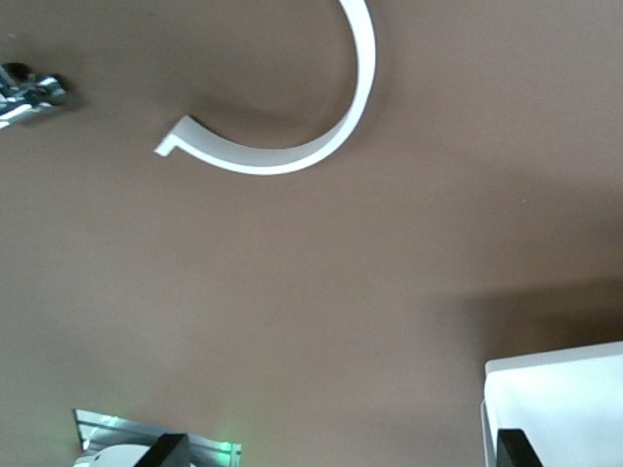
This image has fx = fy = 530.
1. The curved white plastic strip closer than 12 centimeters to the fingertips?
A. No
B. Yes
A
